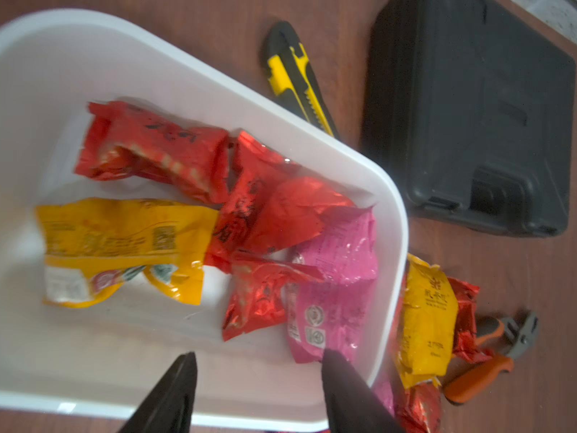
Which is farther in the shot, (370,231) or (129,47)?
(370,231)

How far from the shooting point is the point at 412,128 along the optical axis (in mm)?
202

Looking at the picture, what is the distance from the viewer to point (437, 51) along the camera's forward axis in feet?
0.677

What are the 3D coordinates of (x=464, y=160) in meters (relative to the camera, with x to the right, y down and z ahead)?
(0.142, -0.042, 0.217)

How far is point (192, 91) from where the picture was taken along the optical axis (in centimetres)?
13.8

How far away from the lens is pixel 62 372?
9.9 centimetres

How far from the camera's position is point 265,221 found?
0.160m

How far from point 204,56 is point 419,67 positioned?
170 millimetres

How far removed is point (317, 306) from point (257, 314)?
43 mm

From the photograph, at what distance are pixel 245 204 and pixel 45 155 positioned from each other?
124mm

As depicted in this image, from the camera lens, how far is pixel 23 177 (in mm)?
121

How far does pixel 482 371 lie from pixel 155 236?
38.8 centimetres

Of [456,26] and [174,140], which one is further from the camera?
[456,26]

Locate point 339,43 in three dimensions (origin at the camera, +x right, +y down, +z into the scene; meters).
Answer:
(0.048, -0.158, 0.247)

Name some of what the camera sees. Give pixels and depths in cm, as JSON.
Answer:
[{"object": "yellow-and-black utility knife", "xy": [295, 82], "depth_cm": 20.4}, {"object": "pink sachet", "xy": [332, 300], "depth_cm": 17.5}, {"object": "yellow sachet", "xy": [123, 240], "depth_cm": 12.1}, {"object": "tea bags", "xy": [153, 145], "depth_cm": 12.6}]

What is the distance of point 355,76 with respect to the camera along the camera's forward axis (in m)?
0.254

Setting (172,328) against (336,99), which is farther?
(336,99)

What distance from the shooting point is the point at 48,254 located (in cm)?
11.5
